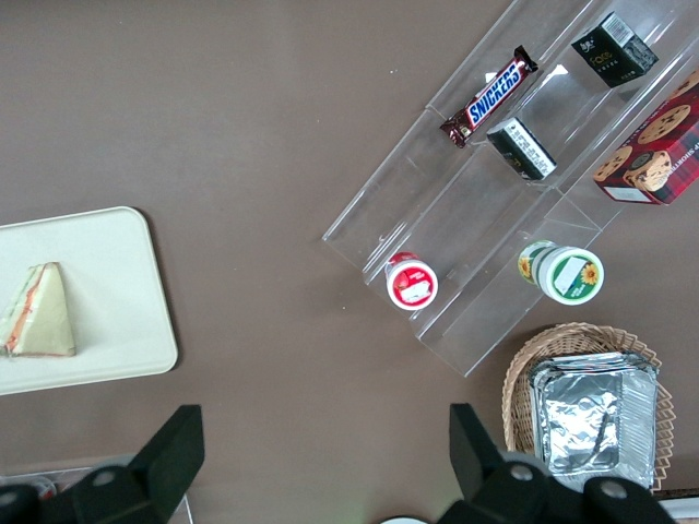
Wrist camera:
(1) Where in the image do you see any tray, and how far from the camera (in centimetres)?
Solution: (120, 328), 64.8 cm
